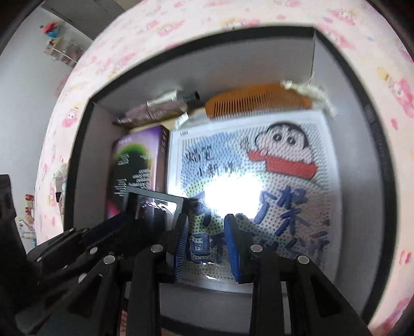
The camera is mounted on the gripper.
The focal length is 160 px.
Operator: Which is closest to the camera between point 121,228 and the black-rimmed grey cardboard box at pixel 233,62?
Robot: Going with point 121,228.
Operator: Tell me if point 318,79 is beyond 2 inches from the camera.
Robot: yes
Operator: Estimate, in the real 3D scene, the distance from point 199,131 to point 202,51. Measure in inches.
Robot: Close to 3.6 inches.
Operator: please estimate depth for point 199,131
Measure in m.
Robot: Estimated at 0.172 metres.
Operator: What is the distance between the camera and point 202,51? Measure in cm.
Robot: Close to 12.9 centimetres.
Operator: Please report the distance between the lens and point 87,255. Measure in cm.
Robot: 6.7 centimetres from the camera.
